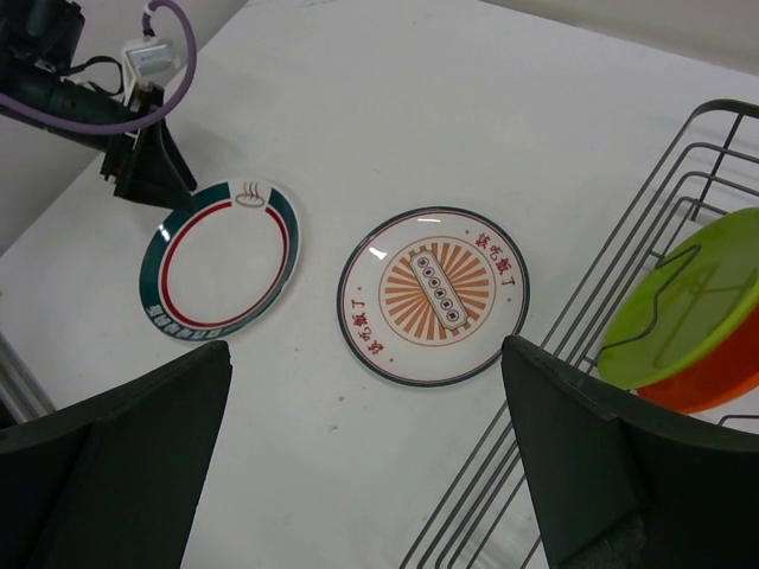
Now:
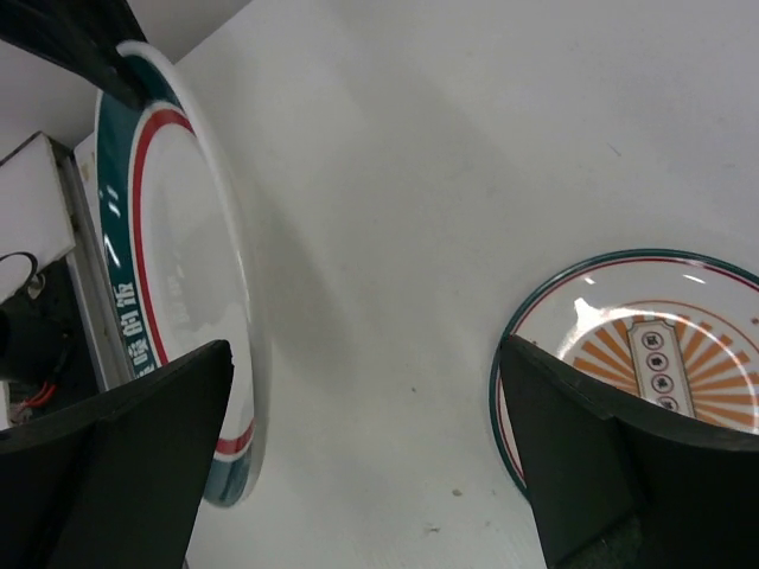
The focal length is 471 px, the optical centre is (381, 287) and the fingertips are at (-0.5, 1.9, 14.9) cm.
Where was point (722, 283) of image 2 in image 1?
[449, 218]
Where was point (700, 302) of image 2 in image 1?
[440, 233]
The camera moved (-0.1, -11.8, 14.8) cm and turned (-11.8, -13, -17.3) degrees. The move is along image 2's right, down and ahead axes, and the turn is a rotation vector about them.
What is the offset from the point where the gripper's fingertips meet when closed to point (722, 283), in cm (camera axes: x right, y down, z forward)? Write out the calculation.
Same point in image 1: (449, 218)
Lens distortion: small
With the camera's turn undone = (449, 218) rotated by (11.8, 13, 17.3) degrees = (605, 151)
Shift in y = 151 - 283 = -132 px
Pixels from centre = 151 - 287 = -136 px
Depth = (focal length * move down - pixels from centre * move ahead) / shift = (471 * (-11.8) - (-136) * 14.8) / (-132) = (-5557.8 - (-2012.8)) / (-132) = -3545 / (-132) = 26.9 cm
Right of the camera ~ 19.8 cm
Down from the camera ~ -0.2 cm
From the fingertips = (right, down, depth) - fingertips = (19.8, -0.2, 26.9) - (-0.5, 1.9, 14.9) = (20.3, -2.1, 12.0) cm
Between the fingers? no
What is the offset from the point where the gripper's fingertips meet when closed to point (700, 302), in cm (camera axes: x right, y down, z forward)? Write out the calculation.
Same point in image 1: (440, 233)
Lens distortion: small
With the camera's turn undone = (440, 233) rotated by (11.8, 13, 17.3) degrees = (589, 165)
Shift in y = 165 - 302 = -137 px
Pixels from centre = 165 - 287 = -122 px
Depth = (focal length * move down - pixels from centre * move ahead) / shift = (471 * (-11.8) - (-122) * 14.8) / (-137) = (-5557.8 - (-1805.6)) / (-137) = -3752.2 / (-137) = 27.4 cm
Right of the camera ~ 18.8 cm
Down from the camera ~ 0.9 cm
From the fingertips = (right, down, depth) - fingertips = (18.8, 0.9, 27.4) - (-0.5, 1.9, 14.9) = (19.3, -1.0, 12.5) cm
Between the fingers? no
